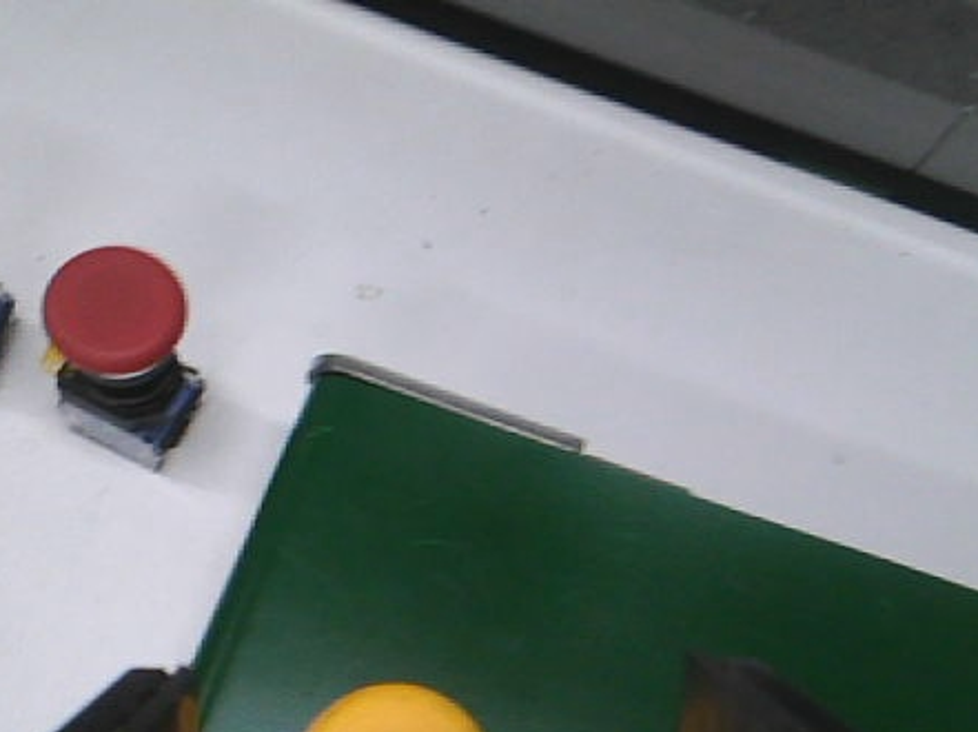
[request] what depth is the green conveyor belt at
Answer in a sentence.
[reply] Its depth is about 28.9 cm.
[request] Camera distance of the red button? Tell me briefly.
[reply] Somewhere near 29.6 cm.
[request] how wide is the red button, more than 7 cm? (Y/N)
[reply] N
